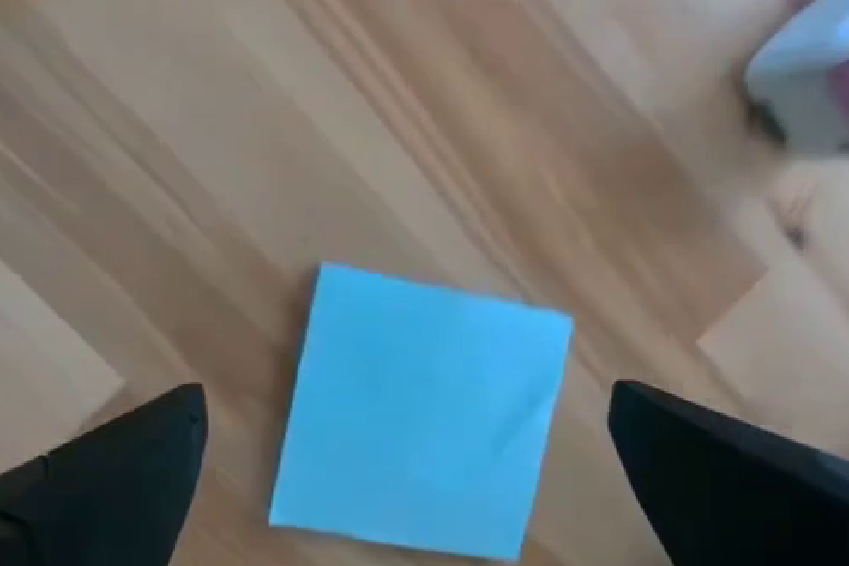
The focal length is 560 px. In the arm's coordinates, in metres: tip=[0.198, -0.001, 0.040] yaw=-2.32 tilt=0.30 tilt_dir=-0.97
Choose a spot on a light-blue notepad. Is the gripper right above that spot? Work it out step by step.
Light-blue notepad: at (422, 412)
Going straight down, the gripper lands at: (387, 363)
Gap right in the picture ~ 0.011 m
Gap up in the picture ~ -0.015 m
Picture right, in the arm's axes = (cos(yaw), sin(yaw)) = (cos(-2.32), sin(-2.32)) = (-0.681, -0.732)
Picture up, in the arm's axes = (-sin(yaw), cos(yaw)) = (0.732, -0.681)
Move = gap right * picture right + gap up * picture up = 0.011 * (-0.681, -0.732) + (-0.015) * (0.732, -0.681) = (-0.018, 0.002) m
New position = tip + move = (0.198, -0.001) + (-0.018, 0.002) = (0.180, 0.001) m
Length of the move = sqrt((-0.018)**2 + 0.002**2) = 0.018 m
Lined up (within 0.02 m)? 0.018 < 0.02, so yes
